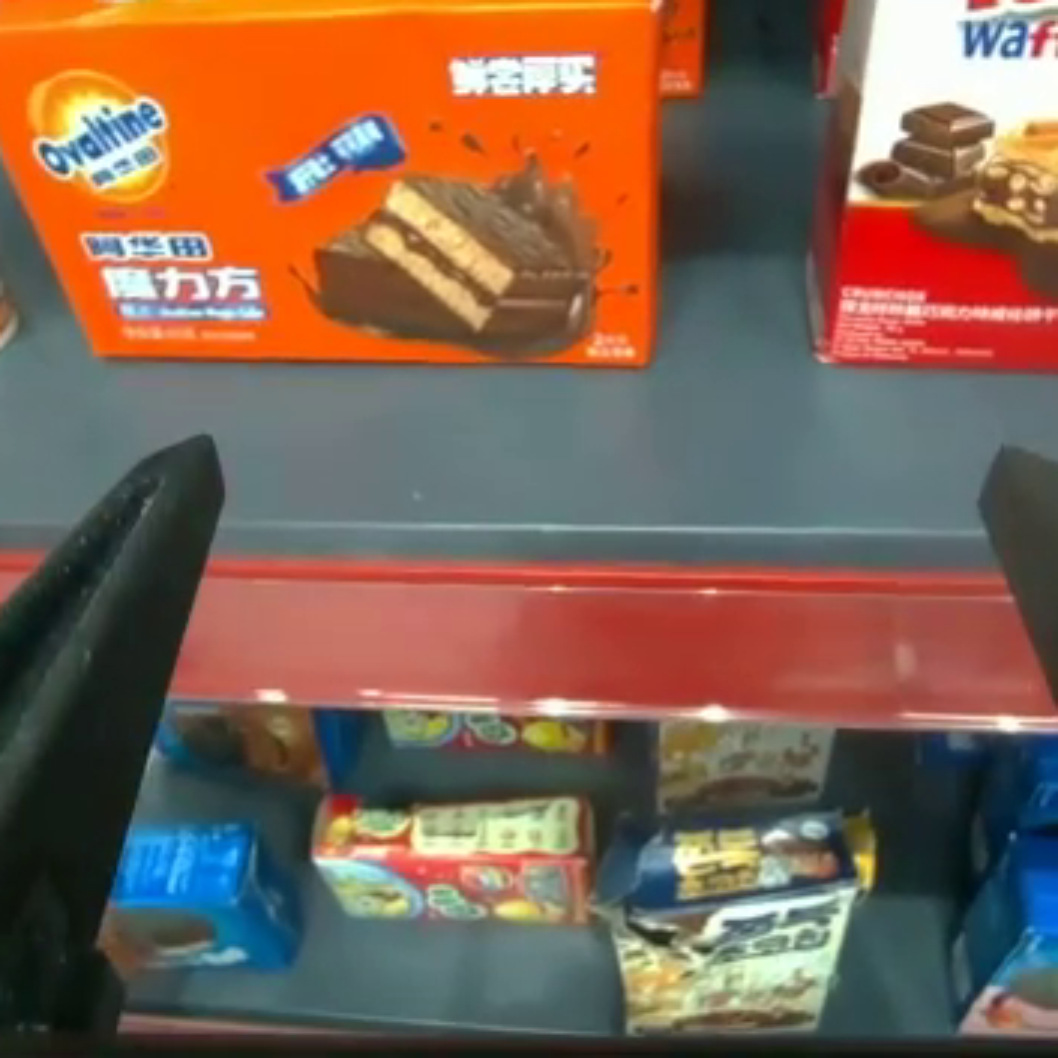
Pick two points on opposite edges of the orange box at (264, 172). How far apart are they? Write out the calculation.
True size ~ 16.8 cm
Endpoints: (10, 172), (657, 172)
Size in pixels = 657 - 10 = 647 px
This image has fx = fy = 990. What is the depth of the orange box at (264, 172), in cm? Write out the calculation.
Distance = focal length * true size / size in pixels = 990 * 16.8 / 647 = 25.7 cm
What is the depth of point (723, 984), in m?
0.48
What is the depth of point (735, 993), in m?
0.49
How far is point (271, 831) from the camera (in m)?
0.62
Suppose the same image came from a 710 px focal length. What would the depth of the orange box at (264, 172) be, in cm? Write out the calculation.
Distance = focal length * true size / size in pixels = 710 * 16.8 / 647 = 18.4 cm
